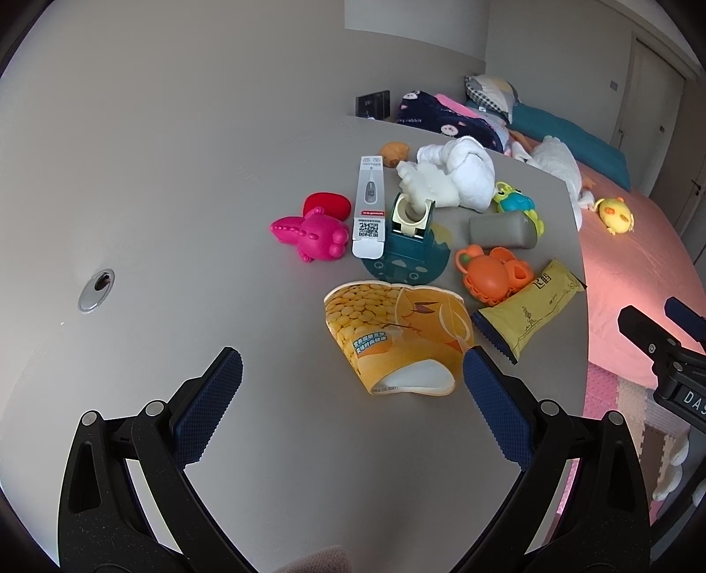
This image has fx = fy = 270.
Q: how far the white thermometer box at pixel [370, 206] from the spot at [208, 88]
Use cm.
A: roughly 28.4 cm
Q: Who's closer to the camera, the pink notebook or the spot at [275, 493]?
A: not in this picture
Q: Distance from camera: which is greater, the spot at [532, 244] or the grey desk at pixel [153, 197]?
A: the grey desk at pixel [153, 197]
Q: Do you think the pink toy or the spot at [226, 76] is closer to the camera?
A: the pink toy
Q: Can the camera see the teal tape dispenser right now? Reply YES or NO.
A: YES
